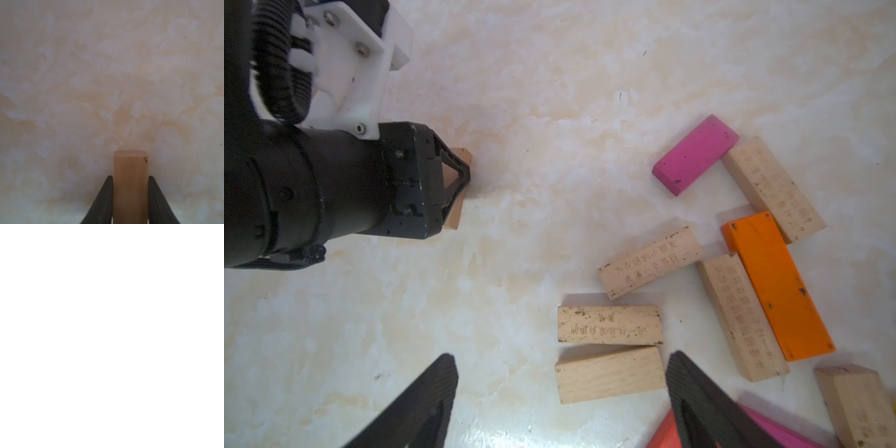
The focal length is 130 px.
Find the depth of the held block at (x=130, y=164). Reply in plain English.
The camera's distance to the held block at (x=130, y=164) comes out to 8.0 centimetres.
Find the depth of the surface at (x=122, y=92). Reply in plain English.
The camera's distance to the surface at (x=122, y=92) comes out to 9.7 centimetres.
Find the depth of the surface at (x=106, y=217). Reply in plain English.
The camera's distance to the surface at (x=106, y=217) comes out to 7.1 centimetres.
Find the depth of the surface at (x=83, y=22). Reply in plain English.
The camera's distance to the surface at (x=83, y=22) comes out to 10.2 centimetres.
